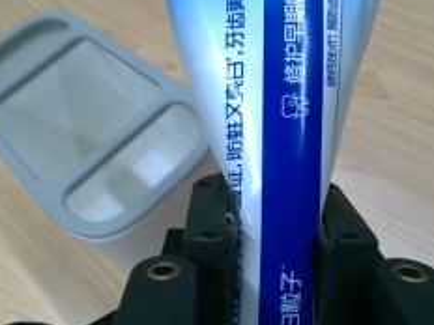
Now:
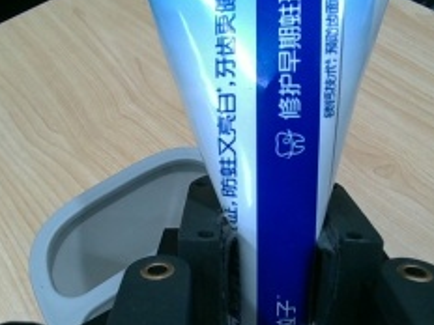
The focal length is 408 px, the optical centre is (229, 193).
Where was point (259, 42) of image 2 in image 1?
moved
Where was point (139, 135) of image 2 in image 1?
hidden
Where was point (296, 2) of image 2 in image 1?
moved
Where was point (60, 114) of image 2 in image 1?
hidden
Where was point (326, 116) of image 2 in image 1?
moved
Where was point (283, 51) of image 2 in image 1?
moved
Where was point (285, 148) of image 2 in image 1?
moved
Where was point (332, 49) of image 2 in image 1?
moved
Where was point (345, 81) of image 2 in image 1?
moved
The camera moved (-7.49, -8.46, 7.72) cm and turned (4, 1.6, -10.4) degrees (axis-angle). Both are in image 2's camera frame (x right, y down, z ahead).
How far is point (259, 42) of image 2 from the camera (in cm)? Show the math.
In image 1: it moved, so can't triangulate
Depth: about 7.5 cm
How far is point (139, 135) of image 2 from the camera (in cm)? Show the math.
In image 1: hidden, so can't triangulate
Depth: about 30.7 cm
